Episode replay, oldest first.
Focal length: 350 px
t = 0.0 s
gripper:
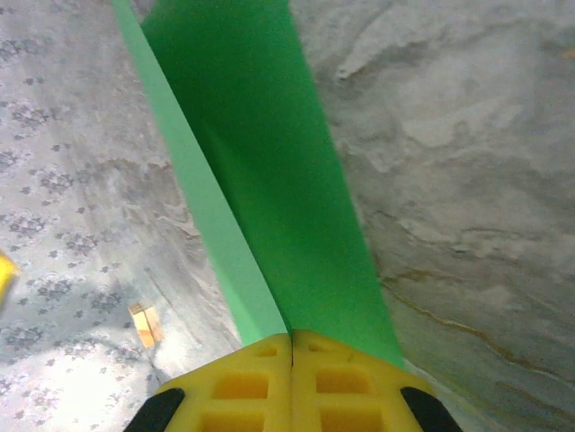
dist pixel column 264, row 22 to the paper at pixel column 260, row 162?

About 0.040 m, straight-line.

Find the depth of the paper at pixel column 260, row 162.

I'd say 0.114 m.

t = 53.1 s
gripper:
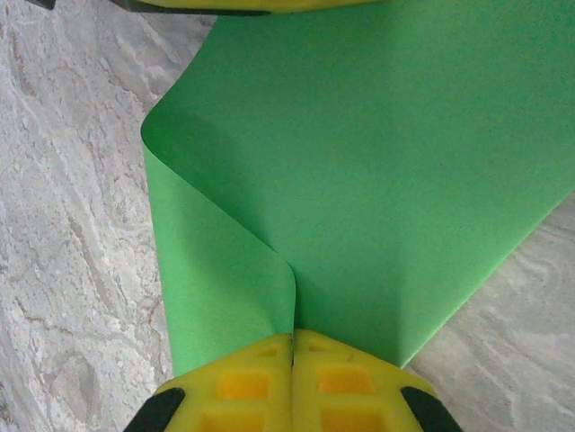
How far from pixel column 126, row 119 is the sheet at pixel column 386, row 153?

Approximately 0.095 m.

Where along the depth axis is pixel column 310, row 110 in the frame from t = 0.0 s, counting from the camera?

It's roughly 0.088 m from the lens.

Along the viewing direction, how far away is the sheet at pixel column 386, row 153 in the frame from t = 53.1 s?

Its depth is about 0.080 m.

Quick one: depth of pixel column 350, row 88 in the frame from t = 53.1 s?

Roughly 0.083 m.

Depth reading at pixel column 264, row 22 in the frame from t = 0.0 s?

Roughly 0.091 m from the viewpoint.

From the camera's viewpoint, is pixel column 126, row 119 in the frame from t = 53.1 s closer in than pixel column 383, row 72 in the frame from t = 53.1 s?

No.

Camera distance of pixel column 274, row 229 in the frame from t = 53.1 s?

0.095 m from the camera.

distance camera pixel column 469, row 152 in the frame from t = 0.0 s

Looks like 0.061 m.

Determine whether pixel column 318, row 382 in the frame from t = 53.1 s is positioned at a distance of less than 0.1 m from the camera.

Yes.

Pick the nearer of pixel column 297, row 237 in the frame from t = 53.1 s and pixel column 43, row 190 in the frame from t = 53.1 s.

pixel column 297, row 237 in the frame from t = 53.1 s

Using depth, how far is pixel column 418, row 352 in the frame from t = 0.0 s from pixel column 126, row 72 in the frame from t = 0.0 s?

Best guess: 0.200 m.

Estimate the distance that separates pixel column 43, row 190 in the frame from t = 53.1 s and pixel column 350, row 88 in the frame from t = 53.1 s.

About 0.142 m apart.

